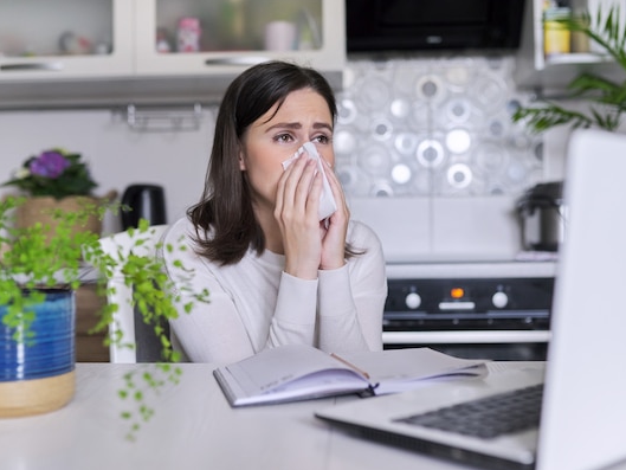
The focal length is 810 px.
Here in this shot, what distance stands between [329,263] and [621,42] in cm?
127

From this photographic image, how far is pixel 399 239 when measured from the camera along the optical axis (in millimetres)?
2751

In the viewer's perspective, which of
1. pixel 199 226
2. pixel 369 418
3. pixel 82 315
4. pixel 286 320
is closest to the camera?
pixel 369 418

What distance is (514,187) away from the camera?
9.00 feet

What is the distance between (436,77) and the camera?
276cm

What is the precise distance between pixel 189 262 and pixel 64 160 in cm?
115

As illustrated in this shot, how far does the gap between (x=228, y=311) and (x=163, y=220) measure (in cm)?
128

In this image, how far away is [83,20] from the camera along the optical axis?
2602mm

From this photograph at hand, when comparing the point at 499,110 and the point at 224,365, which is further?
the point at 499,110

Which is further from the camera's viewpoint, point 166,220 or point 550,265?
point 166,220

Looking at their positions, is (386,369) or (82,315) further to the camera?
(82,315)

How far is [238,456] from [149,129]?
7.34 ft

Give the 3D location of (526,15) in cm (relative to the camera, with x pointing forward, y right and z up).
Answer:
(258, 68, 69)

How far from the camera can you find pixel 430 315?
222 cm

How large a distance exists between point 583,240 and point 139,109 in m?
2.45

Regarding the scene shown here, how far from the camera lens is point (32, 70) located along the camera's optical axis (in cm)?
248

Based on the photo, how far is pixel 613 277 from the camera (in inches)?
21.3

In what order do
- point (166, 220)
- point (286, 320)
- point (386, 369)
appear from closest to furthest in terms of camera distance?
point (386, 369)
point (286, 320)
point (166, 220)

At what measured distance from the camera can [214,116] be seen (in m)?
2.78

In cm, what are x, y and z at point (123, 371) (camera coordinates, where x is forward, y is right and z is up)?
(109, -25, -18)

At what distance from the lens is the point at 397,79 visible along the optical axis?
276 cm

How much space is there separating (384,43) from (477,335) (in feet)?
3.32

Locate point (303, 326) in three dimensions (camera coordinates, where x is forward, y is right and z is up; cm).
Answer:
(142, -2, -16)
